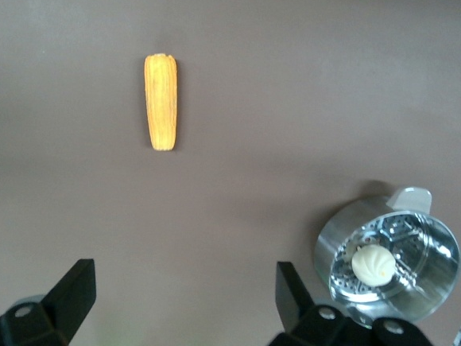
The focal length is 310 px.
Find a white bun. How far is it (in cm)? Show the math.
Position in the image: (373, 265)
Endpoints: (373, 244), (373, 286)
Apparent size = 286 − 244 = 42 px
True size ≈ 8.0 cm
Distance = focal length × true size ÷ apparent size = 310 × 8.0 ÷ 42 = 59.0 cm
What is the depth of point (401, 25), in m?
0.513
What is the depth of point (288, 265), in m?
0.142
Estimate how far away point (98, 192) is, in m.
0.565
